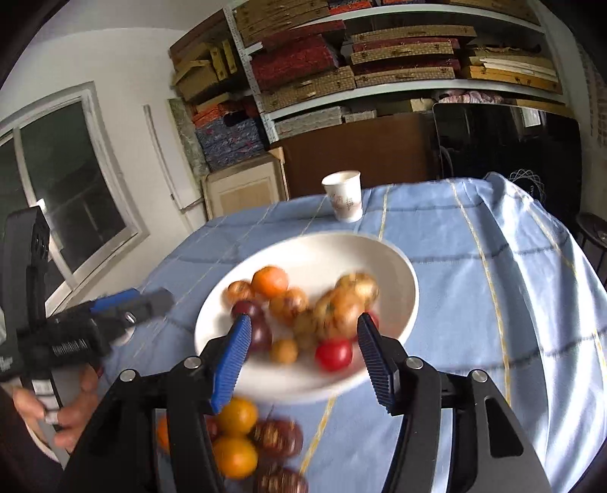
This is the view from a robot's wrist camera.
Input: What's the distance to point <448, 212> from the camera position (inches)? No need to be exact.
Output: 15 inches from the camera.
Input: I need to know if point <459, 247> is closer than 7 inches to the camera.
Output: no
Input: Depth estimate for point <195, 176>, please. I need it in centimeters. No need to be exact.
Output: Looks like 150 centimeters.
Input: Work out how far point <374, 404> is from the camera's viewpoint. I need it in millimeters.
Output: Around 161 millimeters.
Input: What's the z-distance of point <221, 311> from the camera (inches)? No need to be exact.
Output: Estimated at 12 inches.
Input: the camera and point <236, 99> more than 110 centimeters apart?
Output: yes
